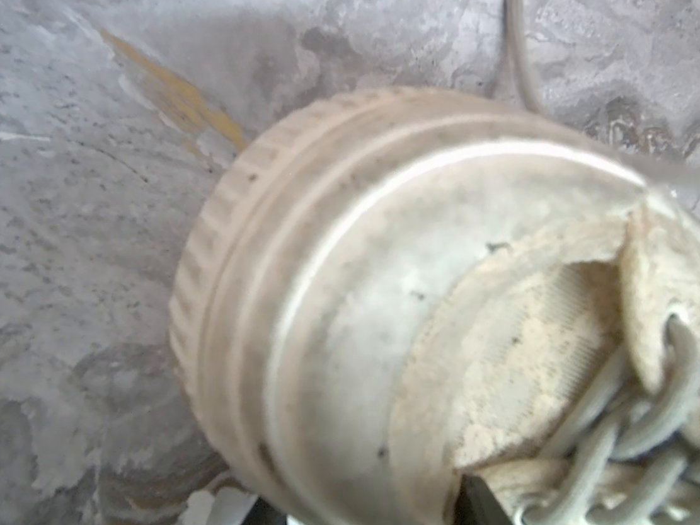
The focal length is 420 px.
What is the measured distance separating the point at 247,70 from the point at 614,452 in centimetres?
12.5

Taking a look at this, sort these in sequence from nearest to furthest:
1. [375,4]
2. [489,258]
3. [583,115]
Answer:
[489,258]
[375,4]
[583,115]

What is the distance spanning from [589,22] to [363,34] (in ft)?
0.312

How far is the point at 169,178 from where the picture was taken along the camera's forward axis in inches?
4.13

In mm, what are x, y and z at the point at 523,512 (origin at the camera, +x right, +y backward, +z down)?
(38, -91, 51)

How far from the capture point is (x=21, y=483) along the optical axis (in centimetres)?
9.5

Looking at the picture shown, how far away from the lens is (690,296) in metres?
0.095

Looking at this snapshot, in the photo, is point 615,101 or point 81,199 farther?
point 615,101

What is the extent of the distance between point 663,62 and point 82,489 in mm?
239

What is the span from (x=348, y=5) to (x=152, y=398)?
0.364ft

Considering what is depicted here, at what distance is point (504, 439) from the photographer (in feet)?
0.298

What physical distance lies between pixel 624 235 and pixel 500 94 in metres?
0.073

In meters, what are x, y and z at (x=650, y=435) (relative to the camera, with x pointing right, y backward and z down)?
(0.068, -0.093, 0.037)

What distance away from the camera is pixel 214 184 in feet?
0.356

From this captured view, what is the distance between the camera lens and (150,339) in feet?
0.339

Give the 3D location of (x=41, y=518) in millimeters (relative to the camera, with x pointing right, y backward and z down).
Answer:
(-67, -96, 52)

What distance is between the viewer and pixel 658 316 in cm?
9.2

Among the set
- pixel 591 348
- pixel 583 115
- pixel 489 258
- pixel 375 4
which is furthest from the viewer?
pixel 583 115

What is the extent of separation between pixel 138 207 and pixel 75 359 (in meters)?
0.035

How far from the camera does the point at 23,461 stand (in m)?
0.095

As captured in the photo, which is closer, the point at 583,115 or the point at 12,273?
the point at 12,273

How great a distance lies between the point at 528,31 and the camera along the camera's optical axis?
5.68 inches

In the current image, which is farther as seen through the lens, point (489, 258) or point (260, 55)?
point (260, 55)
